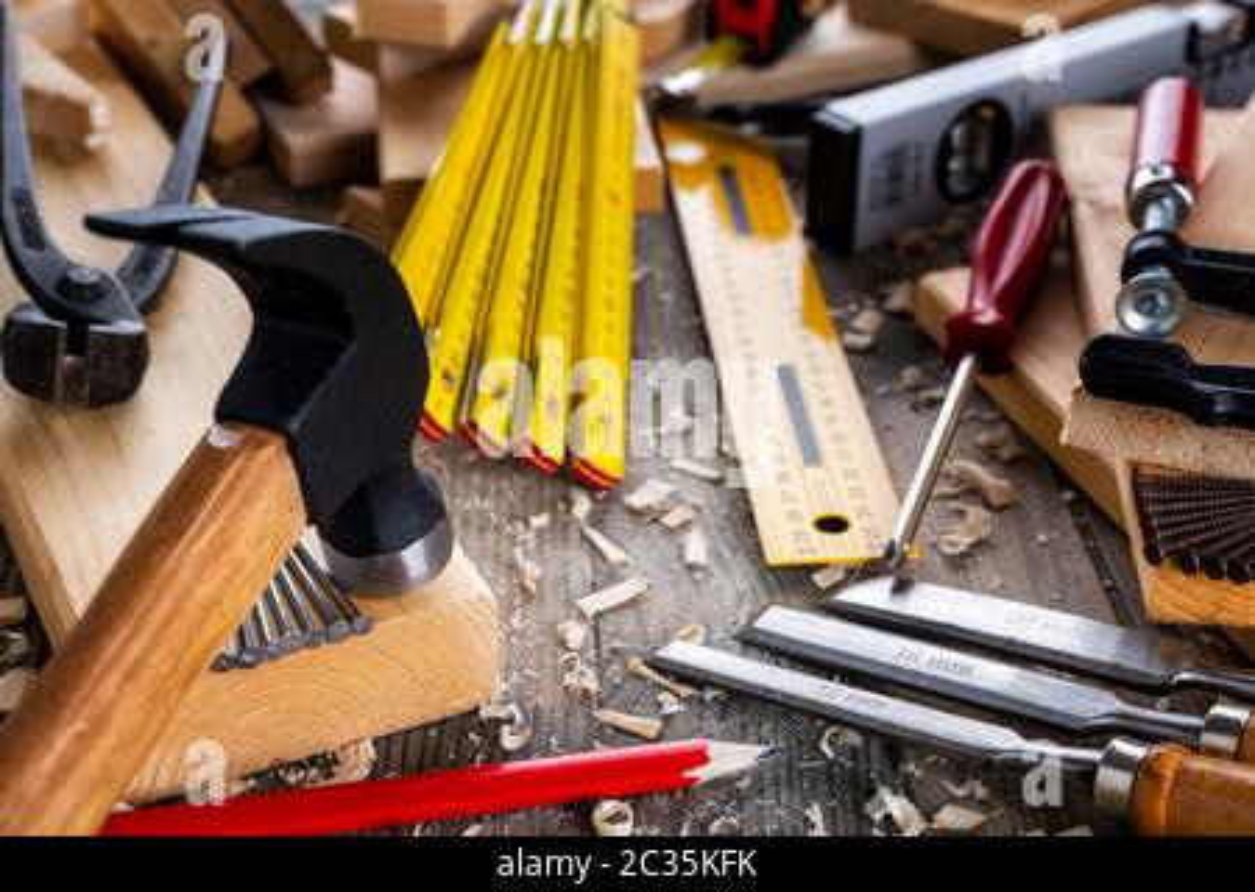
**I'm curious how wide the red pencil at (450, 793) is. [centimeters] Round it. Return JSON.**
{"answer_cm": 1}

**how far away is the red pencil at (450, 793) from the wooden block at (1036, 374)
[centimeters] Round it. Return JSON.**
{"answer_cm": 25}

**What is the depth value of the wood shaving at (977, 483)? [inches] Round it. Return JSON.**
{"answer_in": 34}

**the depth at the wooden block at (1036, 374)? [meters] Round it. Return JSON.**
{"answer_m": 0.88}

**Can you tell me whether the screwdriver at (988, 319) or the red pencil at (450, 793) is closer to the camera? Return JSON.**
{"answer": "red pencil"}

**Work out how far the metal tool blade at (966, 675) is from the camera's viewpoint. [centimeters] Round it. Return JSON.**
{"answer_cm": 77}

